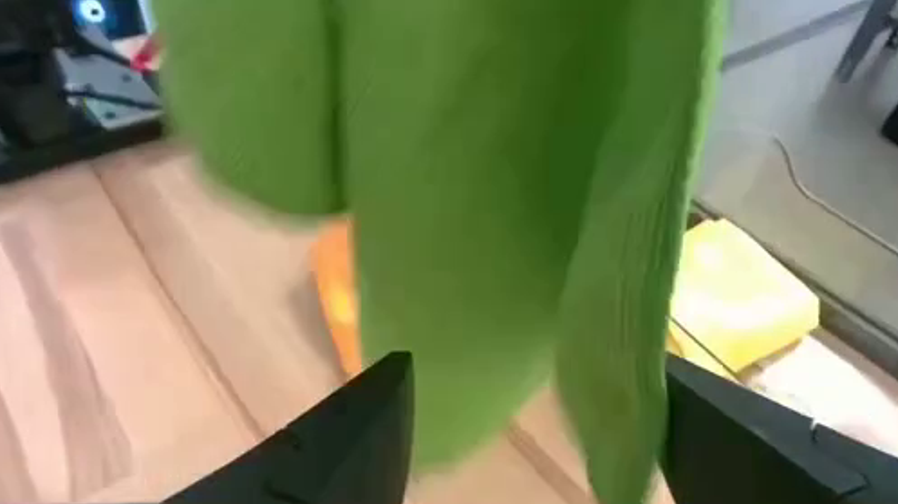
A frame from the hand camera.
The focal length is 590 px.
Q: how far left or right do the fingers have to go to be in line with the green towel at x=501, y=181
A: 8 millimetres left
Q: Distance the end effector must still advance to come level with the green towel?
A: 25 millimetres
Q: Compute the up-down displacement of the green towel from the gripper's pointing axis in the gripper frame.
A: 32 millimetres up
